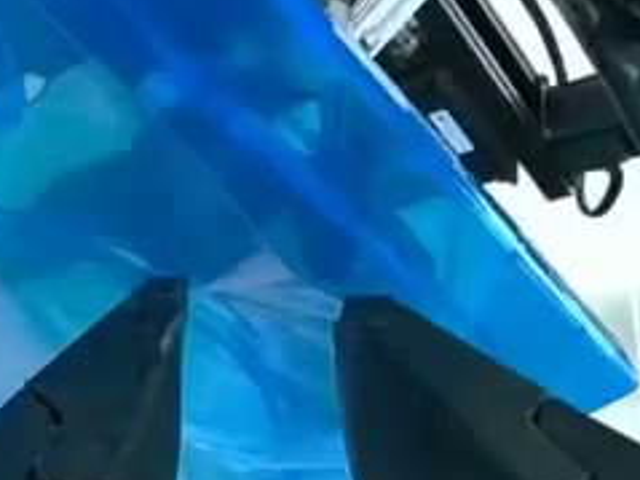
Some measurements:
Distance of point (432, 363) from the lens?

8.5cm

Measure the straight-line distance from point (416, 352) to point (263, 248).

3.2cm

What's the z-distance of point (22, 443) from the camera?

6.4cm

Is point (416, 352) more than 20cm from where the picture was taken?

no

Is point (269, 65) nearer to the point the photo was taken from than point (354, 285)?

yes

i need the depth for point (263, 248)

11.3cm

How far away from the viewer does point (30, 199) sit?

10.2cm

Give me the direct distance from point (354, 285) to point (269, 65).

3.5cm

